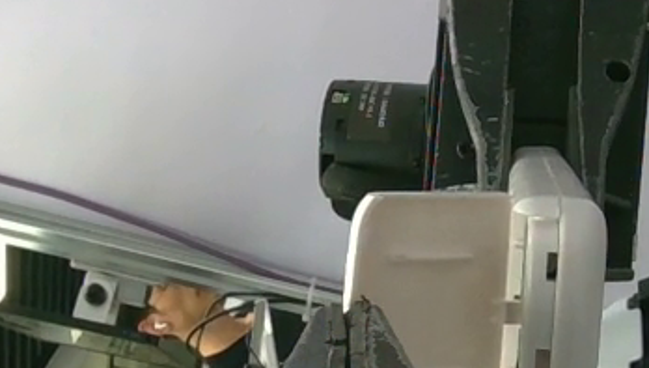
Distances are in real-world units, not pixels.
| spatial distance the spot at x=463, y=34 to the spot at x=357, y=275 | 133 millimeters |
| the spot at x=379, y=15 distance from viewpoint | 713 millimeters |
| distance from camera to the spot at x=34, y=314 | 814 millimeters |
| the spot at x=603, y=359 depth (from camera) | 466 millimeters |
